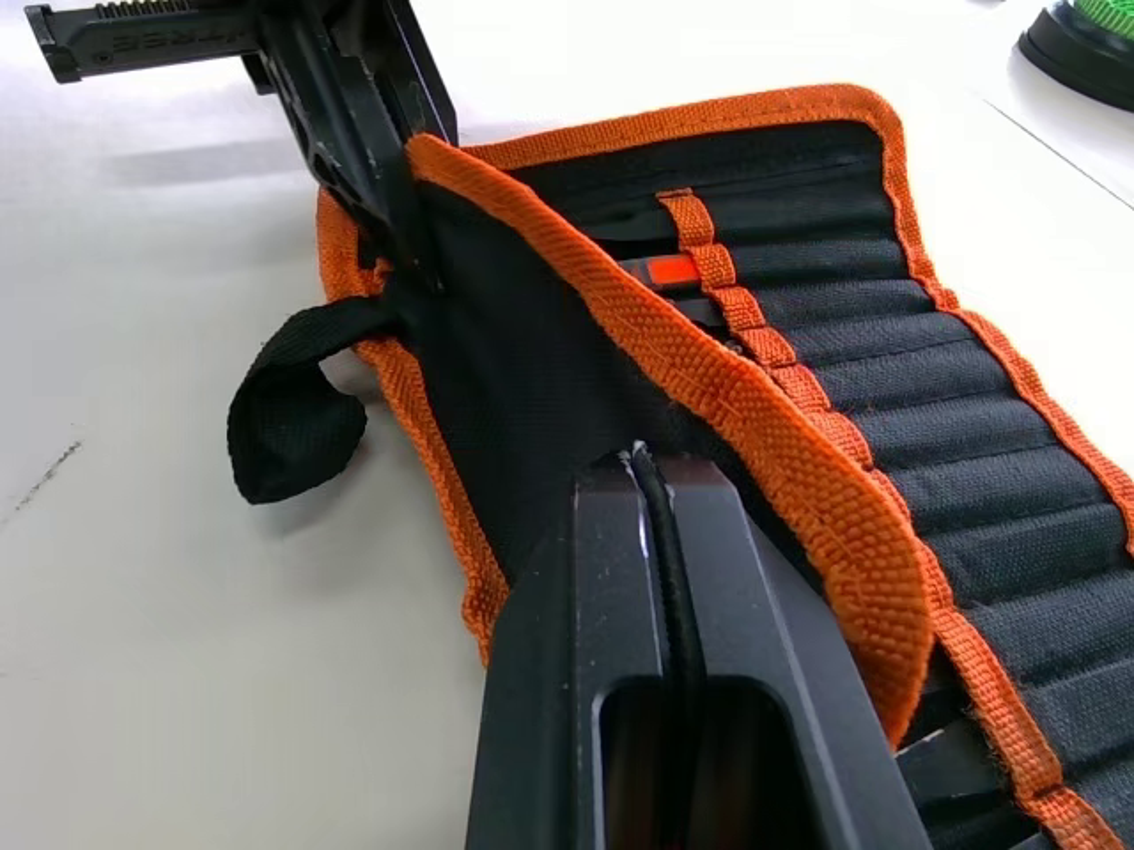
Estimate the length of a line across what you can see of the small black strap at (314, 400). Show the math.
Real size ≈ 2.2 cm
Endpoints: (246, 379), (364, 415)
Size in the image = sqrt((364 - 246)^2 + (415 - 379)^2) = 123 px
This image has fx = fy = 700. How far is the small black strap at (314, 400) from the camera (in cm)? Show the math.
Depth = focal length * real size / size in the image = 700 * 2.2 / 123 = 12.5 cm
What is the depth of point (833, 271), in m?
0.180
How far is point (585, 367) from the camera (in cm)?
12.4
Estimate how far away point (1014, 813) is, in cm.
10.2
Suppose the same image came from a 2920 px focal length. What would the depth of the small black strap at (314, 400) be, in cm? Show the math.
Depth = focal length * real size / size in the image = 2920 * 2.2 / 123 = 52.2 cm
